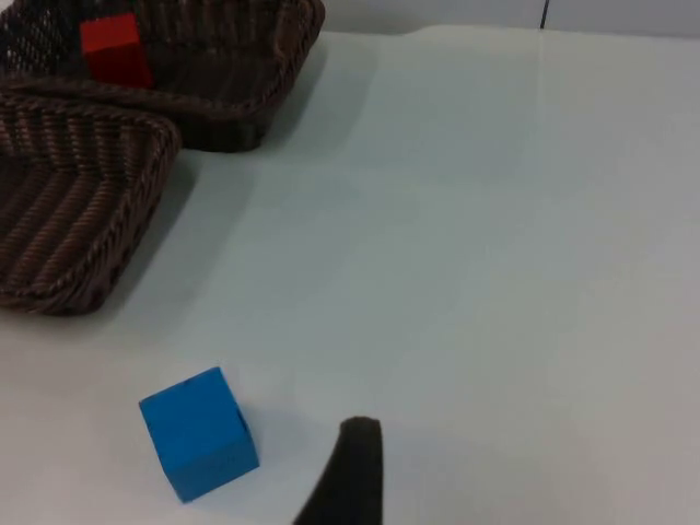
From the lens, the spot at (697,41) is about 69 cm away.
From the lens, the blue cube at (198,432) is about 37 cm away.
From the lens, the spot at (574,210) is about 54 cm away.
